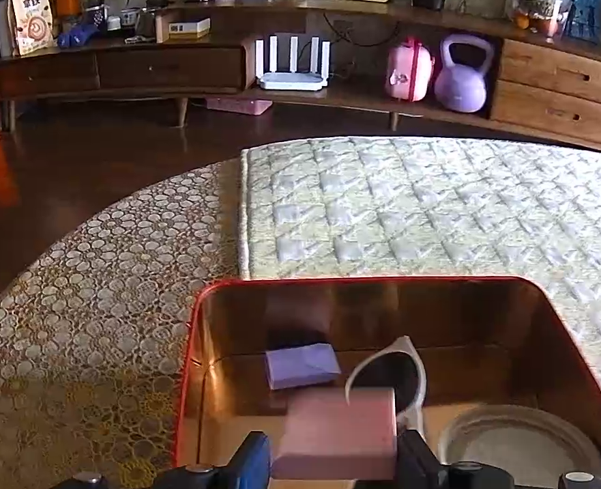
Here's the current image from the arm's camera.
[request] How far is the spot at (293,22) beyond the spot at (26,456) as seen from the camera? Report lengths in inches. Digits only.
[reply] 58.5
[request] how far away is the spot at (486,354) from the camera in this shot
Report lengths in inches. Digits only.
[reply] 11.1
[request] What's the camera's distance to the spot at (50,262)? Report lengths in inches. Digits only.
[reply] 15.0
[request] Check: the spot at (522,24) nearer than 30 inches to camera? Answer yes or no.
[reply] No.
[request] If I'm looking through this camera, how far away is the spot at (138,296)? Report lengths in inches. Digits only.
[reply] 13.6
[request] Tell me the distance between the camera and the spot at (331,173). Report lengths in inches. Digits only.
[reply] 18.3
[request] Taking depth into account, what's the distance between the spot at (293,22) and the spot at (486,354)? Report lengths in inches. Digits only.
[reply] 66.3
